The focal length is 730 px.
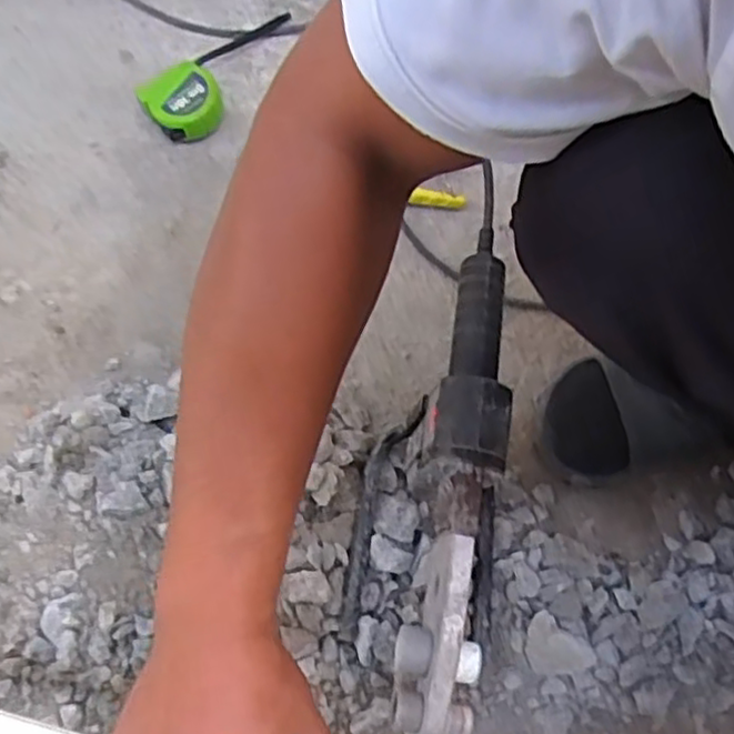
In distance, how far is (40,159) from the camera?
678 mm

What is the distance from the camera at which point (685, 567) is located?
1.892 ft

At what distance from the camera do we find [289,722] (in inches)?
12.40

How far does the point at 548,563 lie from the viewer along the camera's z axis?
0.562m

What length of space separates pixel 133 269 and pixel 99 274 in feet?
0.101

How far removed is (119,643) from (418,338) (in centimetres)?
34.0

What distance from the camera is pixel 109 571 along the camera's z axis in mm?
518

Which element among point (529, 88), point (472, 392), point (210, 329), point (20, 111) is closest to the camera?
point (529, 88)

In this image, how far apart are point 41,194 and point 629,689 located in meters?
0.644

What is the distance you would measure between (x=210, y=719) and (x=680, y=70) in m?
0.295

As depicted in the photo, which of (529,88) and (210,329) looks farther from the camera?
(210,329)

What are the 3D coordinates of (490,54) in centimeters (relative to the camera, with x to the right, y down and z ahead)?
(3.9, -9.9, 24.2)

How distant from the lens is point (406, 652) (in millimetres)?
442

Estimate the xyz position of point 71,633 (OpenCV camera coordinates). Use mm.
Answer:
(-209, 189, 499)

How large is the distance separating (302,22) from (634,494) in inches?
22.15

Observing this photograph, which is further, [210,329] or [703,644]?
[703,644]

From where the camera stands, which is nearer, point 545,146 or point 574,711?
point 545,146

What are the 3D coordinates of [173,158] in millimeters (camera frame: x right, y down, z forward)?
(-185, -198, 700)

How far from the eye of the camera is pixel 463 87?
0.252 m

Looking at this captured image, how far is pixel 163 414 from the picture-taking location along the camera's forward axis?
1.880ft

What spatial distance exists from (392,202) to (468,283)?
20.2 cm

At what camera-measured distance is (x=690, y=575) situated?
559 mm

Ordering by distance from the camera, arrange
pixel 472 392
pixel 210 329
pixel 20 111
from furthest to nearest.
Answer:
pixel 20 111 → pixel 472 392 → pixel 210 329
